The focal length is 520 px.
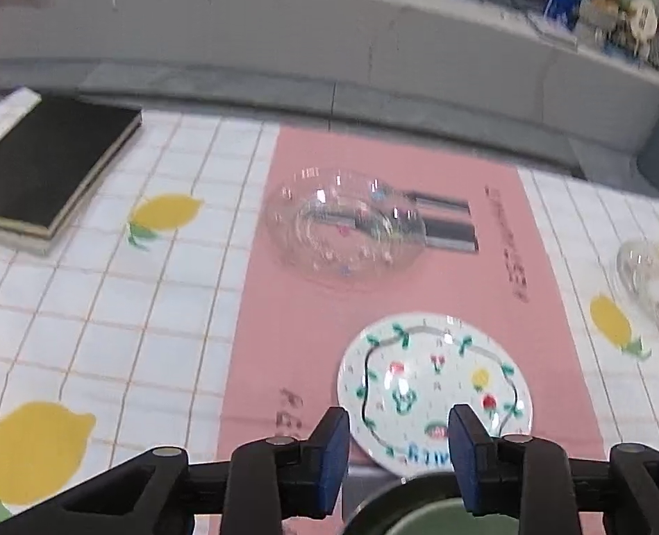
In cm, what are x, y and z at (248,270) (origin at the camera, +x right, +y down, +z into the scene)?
(-6.8, 0.3, 43.3)

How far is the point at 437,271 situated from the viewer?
1.523 ft

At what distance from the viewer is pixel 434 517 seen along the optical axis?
0.720 feet

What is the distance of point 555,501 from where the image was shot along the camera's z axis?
0.232 feet

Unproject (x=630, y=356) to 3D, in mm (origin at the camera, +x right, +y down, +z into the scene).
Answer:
(284, 83, 428)

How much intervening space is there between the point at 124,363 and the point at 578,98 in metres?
1.627

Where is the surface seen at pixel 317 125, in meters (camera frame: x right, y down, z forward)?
(-0.038, -0.382, 1.369)

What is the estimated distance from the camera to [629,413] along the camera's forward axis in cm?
38.1

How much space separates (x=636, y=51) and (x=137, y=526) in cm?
193.9

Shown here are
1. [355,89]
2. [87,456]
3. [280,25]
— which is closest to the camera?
[87,456]

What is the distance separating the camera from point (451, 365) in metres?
0.389

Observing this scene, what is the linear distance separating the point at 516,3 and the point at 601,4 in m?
0.309

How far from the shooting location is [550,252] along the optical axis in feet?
1.679

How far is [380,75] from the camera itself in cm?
153.0

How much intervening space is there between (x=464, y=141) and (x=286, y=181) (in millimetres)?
1061

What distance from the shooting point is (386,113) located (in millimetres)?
1473

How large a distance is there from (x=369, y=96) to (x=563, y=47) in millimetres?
636

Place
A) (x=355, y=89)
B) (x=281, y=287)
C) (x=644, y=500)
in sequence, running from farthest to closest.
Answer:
(x=355, y=89) > (x=281, y=287) > (x=644, y=500)

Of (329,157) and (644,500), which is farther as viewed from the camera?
(329,157)

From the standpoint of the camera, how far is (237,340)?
38.4cm

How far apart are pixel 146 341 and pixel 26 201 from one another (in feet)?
0.625

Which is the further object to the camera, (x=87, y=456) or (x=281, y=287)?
(x=281, y=287)
